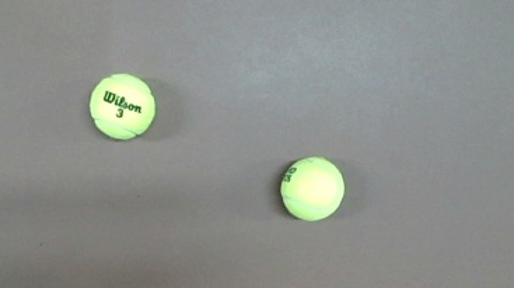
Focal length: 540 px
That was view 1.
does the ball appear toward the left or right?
left
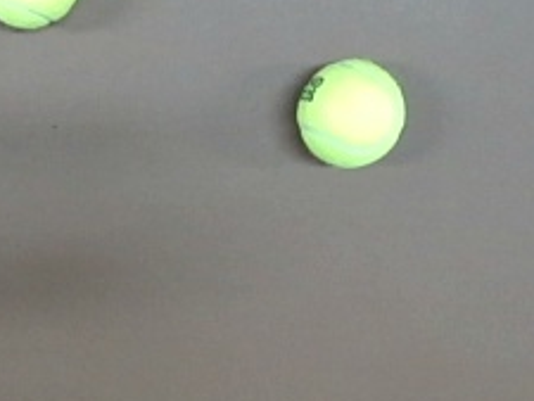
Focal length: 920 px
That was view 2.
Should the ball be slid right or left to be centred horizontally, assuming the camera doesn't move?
left
